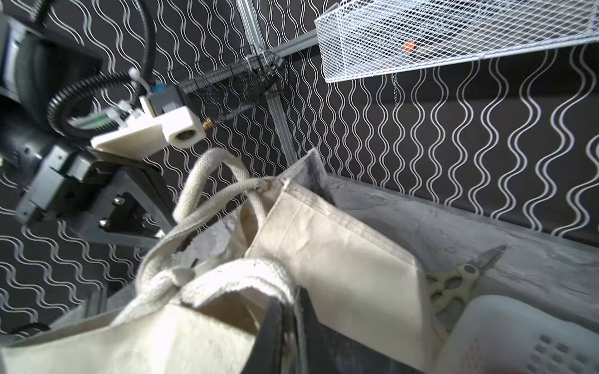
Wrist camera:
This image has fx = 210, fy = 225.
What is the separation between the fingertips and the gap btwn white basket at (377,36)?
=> The gap is 359 mm.
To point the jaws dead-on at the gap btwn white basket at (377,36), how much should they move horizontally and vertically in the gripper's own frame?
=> Shift 135 mm right and 129 mm up.
